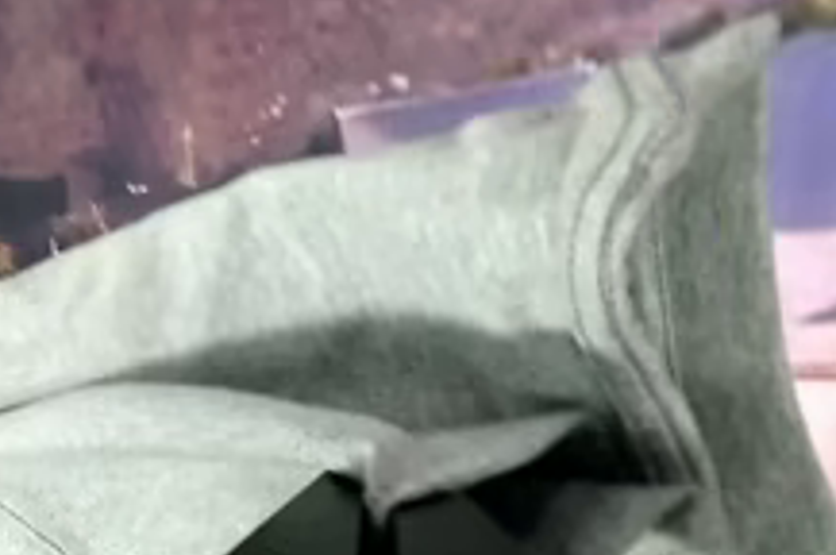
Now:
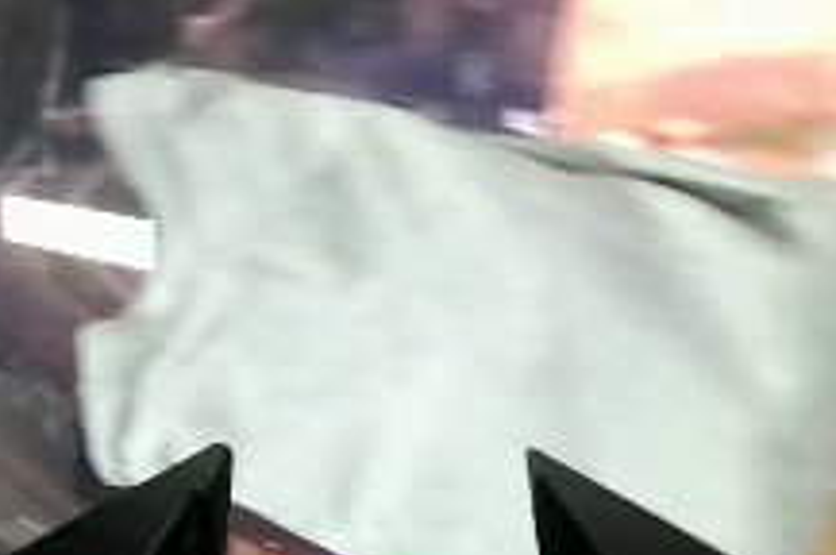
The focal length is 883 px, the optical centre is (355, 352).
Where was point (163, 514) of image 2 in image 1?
on the gripper
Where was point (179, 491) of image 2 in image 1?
on the gripper
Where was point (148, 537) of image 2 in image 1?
on the gripper
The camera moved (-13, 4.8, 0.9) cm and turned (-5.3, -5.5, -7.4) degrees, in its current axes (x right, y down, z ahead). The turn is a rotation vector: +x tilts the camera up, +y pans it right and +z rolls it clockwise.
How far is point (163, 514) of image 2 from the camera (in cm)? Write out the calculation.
Same point in image 1: it moves with the camera, so can't triangulate
Depth by eye ~ 14.5 cm
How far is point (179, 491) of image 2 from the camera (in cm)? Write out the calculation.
Same point in image 1: it moves with the camera, so can't triangulate
Depth by eye ~ 15.5 cm
